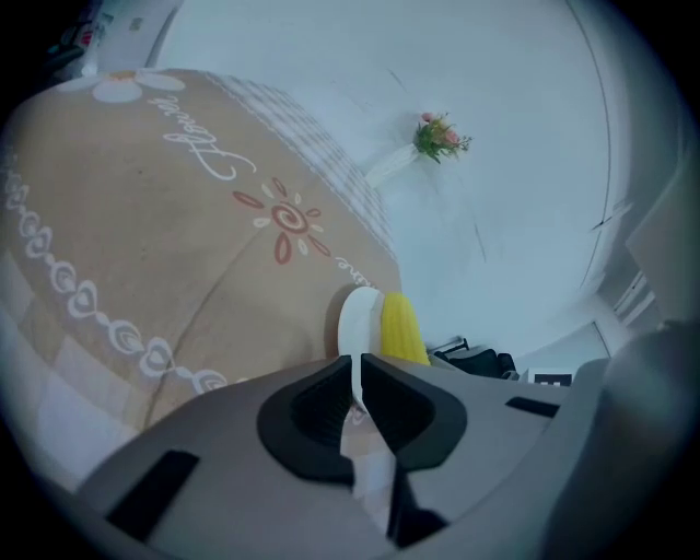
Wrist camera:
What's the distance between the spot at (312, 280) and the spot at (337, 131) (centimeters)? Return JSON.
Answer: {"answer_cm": 61.7}
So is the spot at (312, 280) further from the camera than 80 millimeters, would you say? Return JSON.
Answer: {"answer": true}
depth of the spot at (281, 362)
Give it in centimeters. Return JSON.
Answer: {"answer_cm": 10.0}
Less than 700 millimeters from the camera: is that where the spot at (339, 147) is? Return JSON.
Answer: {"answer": true}
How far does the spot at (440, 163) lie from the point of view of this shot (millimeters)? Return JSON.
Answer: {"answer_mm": 483}
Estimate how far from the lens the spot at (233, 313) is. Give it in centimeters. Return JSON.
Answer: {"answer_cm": 9.0}
